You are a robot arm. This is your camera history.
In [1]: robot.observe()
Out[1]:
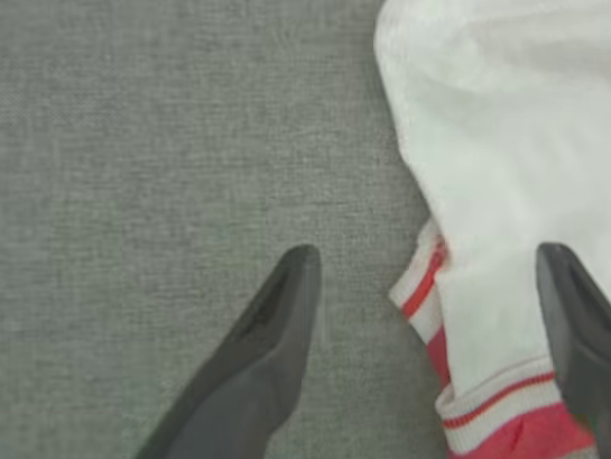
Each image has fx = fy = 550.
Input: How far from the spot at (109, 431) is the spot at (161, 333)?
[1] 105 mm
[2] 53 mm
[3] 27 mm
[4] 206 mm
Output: [3]
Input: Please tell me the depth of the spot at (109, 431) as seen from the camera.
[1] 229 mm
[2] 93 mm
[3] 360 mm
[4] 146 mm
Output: [4]
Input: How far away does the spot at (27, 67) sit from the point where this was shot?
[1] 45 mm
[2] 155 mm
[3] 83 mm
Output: [2]
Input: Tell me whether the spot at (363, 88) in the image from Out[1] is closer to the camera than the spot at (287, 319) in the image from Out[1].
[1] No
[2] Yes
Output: [1]
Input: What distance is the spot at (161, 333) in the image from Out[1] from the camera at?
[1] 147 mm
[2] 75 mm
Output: [1]
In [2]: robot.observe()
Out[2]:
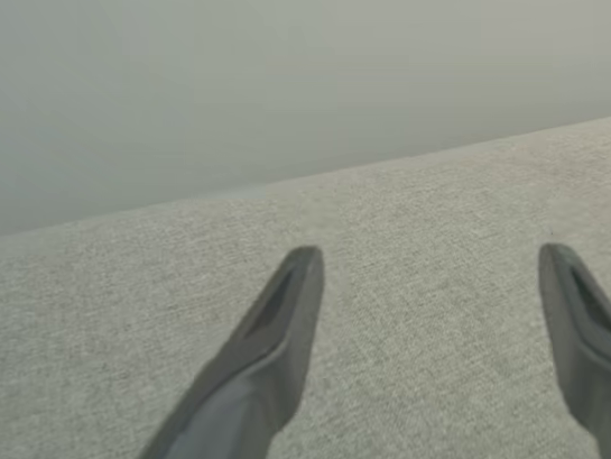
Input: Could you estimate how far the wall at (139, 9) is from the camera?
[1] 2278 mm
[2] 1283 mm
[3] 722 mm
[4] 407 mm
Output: [4]
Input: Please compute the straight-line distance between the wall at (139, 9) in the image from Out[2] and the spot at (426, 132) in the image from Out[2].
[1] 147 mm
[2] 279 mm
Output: [2]
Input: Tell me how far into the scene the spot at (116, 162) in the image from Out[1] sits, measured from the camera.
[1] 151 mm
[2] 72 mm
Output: [1]
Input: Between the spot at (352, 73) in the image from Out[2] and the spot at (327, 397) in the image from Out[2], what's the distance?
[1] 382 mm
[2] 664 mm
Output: [1]
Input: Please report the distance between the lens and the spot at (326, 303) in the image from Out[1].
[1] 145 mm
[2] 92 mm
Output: [1]
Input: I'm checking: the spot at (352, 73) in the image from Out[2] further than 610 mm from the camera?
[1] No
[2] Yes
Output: [1]
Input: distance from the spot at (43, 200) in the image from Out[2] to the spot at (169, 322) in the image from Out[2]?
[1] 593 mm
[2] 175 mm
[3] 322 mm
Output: [3]
